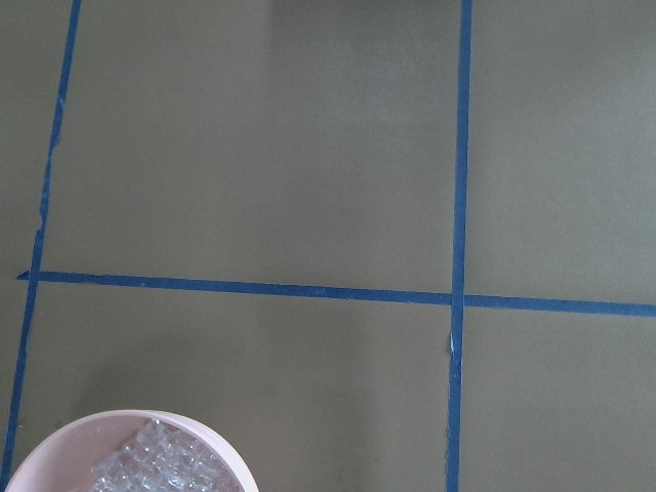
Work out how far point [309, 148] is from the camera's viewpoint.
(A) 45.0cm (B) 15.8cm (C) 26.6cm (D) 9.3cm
A
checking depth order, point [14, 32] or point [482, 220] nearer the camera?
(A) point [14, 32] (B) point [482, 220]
B
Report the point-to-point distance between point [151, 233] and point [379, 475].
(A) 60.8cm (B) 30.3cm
B
